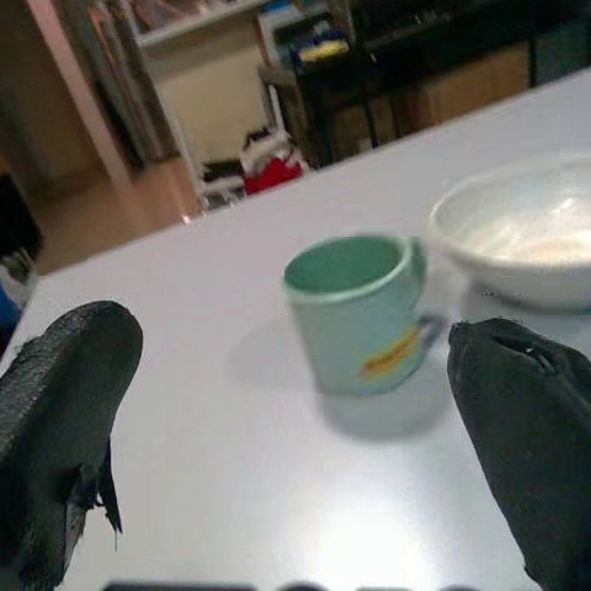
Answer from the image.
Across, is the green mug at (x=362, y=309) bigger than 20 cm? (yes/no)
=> no
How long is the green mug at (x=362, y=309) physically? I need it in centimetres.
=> 10.8 cm
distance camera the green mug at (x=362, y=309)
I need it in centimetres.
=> 29.4 cm
